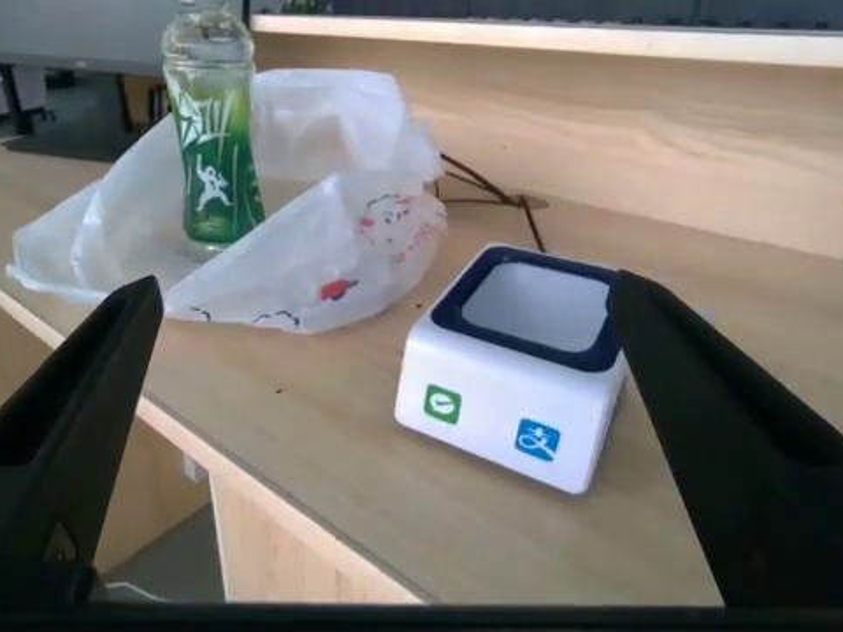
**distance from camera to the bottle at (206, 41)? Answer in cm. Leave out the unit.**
40.3

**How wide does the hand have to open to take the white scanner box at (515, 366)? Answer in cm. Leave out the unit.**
9.3

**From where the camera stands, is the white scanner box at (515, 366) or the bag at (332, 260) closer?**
white scanner box

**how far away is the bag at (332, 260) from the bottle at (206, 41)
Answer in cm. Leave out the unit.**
18.5

